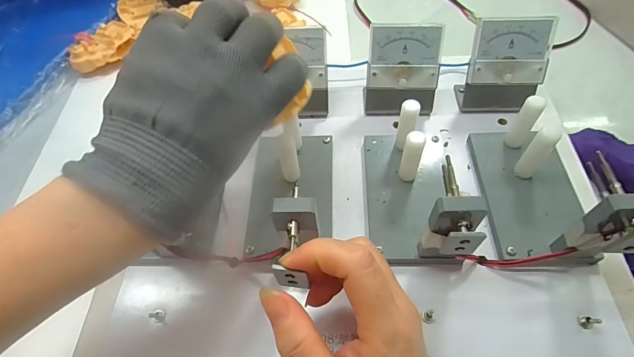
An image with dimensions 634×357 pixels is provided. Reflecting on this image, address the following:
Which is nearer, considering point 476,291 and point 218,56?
point 218,56

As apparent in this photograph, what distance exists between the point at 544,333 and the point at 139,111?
288mm

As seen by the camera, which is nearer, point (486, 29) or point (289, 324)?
point (289, 324)

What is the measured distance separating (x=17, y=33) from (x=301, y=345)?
65.0 cm

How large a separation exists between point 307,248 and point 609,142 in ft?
1.217

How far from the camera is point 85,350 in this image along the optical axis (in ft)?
0.843

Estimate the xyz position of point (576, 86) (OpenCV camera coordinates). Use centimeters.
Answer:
(32.7, -11.5, 45.1)

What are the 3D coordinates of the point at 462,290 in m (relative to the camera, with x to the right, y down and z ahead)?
(0.107, 0.082, 0.263)

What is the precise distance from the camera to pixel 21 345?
30.3cm

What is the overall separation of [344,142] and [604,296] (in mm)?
228

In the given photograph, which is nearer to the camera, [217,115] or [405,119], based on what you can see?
[217,115]

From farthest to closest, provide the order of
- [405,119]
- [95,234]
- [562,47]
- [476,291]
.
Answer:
[562,47]
[405,119]
[476,291]
[95,234]

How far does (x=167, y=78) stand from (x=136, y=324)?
0.189m

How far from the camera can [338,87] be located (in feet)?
1.247

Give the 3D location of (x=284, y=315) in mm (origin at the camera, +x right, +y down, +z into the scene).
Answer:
(-16, 69, 181)

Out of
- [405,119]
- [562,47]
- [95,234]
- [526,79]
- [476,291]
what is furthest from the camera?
[562,47]

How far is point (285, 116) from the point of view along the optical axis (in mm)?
254

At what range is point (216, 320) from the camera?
0.267 m

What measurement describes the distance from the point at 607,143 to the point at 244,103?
391mm

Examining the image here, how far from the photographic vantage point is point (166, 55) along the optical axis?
18.1 centimetres

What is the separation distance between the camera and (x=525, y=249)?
0.867 ft

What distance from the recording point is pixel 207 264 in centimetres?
28.3

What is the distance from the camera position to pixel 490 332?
24.9cm
